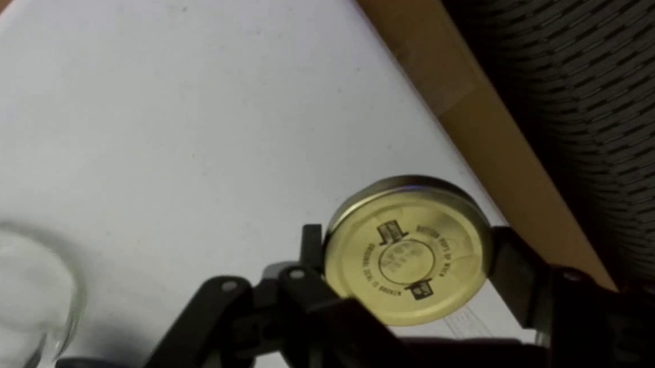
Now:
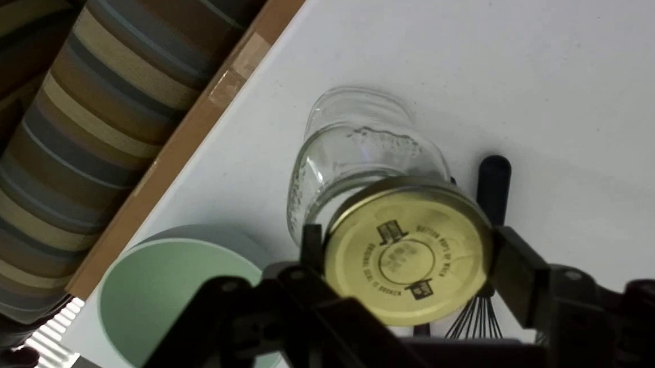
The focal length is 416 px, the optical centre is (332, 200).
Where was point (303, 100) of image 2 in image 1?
out of view
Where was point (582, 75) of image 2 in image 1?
hidden
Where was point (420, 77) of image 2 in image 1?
[93, 218]
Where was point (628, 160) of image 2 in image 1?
hidden
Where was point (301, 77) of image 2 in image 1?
out of view
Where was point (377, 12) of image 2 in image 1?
[22, 122]
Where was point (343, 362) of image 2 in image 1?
on the gripper
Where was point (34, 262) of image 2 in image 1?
out of view
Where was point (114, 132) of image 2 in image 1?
out of view
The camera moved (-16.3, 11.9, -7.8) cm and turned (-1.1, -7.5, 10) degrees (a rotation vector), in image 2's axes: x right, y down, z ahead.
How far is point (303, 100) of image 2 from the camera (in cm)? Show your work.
Match in image 1: out of view, so can't triangulate
Estimated depth ≈ 32.7 cm
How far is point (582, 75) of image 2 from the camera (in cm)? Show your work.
Match in image 1: hidden, so can't triangulate
Estimated depth ≈ 31.4 cm
